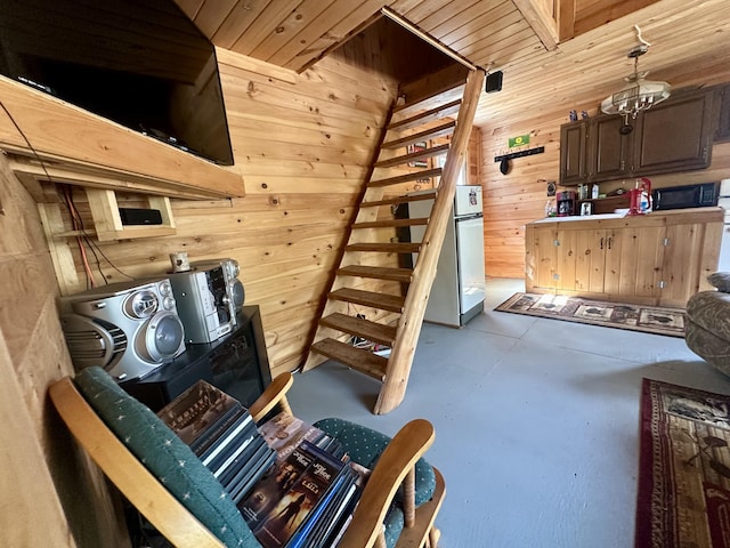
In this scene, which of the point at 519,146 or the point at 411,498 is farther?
the point at 519,146

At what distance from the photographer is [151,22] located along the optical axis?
1.25 meters

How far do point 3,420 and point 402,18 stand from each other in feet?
7.51

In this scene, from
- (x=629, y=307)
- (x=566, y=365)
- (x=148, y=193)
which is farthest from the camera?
(x=629, y=307)

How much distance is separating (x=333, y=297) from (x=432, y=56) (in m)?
2.92

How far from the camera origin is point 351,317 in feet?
8.21

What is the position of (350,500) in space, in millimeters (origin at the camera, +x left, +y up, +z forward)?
(37, -586, 758)

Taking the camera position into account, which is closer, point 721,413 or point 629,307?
point 721,413

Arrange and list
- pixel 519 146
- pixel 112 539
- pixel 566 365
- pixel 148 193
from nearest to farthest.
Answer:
pixel 112 539 → pixel 148 193 → pixel 566 365 → pixel 519 146

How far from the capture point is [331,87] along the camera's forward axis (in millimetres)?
2537

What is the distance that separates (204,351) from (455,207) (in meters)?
2.46

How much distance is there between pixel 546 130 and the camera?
4.28 meters

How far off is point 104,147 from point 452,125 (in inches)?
90.7

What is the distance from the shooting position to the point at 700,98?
306 cm

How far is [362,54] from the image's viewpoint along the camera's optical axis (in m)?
2.75

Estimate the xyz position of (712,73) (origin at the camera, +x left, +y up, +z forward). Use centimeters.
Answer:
(-366, 211, 309)

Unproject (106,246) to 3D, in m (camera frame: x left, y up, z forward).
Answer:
(1.34, 0.14, 1.52)

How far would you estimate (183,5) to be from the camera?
1486 mm

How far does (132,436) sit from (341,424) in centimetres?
87

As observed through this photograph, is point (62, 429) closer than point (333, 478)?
Yes

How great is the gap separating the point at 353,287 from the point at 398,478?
7.28ft

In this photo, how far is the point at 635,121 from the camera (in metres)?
3.39

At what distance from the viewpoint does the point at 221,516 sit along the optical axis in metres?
0.45
